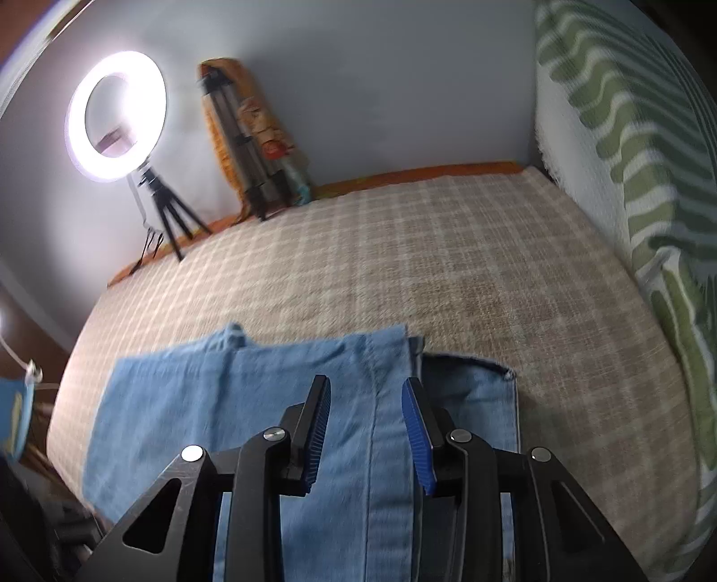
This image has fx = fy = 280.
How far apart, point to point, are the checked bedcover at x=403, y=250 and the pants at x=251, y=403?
Around 23.0 centimetres
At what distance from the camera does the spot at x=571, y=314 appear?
Around 21.1 centimetres
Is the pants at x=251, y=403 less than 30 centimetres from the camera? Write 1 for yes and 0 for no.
1
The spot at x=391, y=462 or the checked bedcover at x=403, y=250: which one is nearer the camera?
The spot at x=391, y=462
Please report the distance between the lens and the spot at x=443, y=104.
Around 36.6 centimetres
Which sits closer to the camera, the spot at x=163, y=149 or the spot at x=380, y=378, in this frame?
The spot at x=380, y=378
